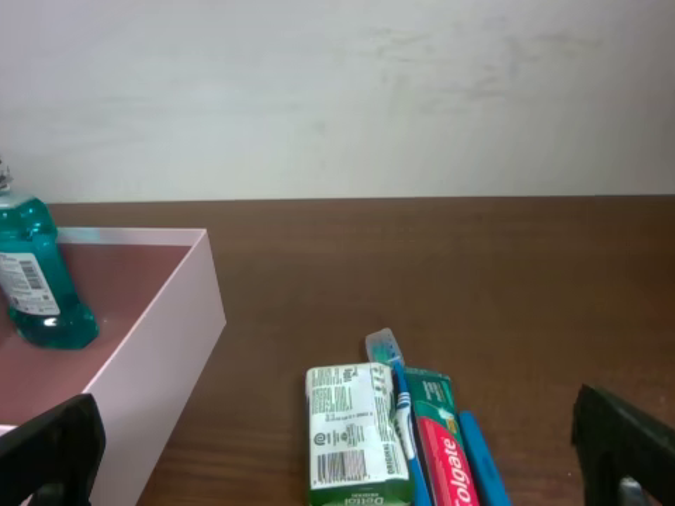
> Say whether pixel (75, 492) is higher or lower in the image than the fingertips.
Lower
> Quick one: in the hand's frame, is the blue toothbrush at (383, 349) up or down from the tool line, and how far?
139 mm down
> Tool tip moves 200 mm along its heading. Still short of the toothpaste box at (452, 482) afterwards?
Nope
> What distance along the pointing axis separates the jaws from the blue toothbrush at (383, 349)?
~211 mm
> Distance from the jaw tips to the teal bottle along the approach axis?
~221 mm
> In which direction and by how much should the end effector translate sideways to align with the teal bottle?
220 mm left
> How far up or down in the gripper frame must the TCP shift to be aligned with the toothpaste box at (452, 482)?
141 mm down
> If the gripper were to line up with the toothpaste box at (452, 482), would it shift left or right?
Right
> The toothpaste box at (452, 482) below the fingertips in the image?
Yep
